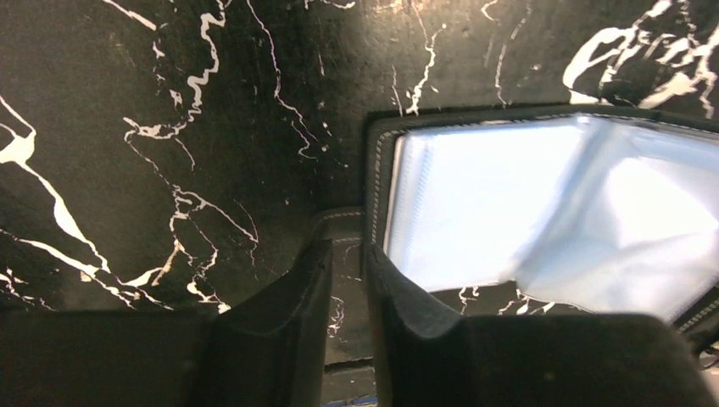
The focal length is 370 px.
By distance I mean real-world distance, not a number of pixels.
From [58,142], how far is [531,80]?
15.2cm

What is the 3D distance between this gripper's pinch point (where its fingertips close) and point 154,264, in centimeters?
8.6

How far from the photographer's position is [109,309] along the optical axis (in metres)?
0.180

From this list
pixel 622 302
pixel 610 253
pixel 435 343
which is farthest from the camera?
pixel 622 302

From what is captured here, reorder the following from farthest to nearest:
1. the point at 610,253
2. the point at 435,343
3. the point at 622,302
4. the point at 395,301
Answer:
the point at 622,302 > the point at 610,253 > the point at 395,301 > the point at 435,343

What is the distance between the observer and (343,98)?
4.56 inches

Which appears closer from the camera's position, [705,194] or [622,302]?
[705,194]

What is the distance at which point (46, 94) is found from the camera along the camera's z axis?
10.3 centimetres

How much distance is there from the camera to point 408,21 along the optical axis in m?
0.101

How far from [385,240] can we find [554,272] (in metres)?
0.081

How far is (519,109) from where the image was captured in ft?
0.413

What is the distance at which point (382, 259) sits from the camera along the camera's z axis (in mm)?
121

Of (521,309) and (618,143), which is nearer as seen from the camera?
(618,143)

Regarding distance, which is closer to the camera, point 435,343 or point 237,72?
point 435,343

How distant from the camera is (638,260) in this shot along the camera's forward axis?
139 millimetres

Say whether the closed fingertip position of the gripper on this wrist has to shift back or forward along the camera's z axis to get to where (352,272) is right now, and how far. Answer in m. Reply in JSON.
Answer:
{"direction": "forward", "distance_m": 0.034}

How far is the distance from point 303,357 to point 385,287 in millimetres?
35

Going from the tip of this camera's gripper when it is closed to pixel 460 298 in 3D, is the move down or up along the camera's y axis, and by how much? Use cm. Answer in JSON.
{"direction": "down", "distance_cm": 3.6}

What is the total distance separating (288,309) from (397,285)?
31 mm

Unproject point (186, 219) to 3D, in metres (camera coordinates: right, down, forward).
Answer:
(-0.065, 0.005, 0.144)

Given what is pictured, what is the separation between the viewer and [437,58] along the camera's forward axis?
4.33 inches

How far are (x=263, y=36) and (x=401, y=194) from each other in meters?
0.071

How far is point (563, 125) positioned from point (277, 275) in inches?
5.34

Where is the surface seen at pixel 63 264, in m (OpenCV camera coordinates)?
(-0.123, 0.024, 0.153)

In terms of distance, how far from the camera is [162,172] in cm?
12.7

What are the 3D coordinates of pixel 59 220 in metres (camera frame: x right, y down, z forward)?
(-0.110, 0.005, 0.136)

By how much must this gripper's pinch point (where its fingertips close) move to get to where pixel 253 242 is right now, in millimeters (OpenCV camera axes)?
(-41, -3, 9)
